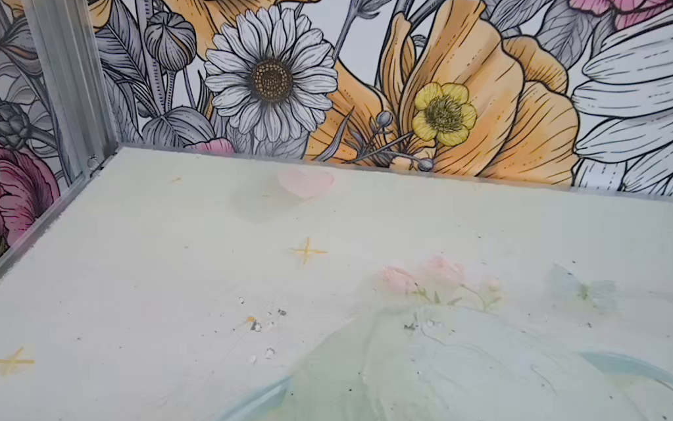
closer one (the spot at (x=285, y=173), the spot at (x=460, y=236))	the spot at (x=460, y=236)
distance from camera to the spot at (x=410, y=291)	30.6 cm
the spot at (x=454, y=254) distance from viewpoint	34.2 cm
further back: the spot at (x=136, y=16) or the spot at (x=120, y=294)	the spot at (x=136, y=16)
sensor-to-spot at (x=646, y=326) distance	29.7 cm
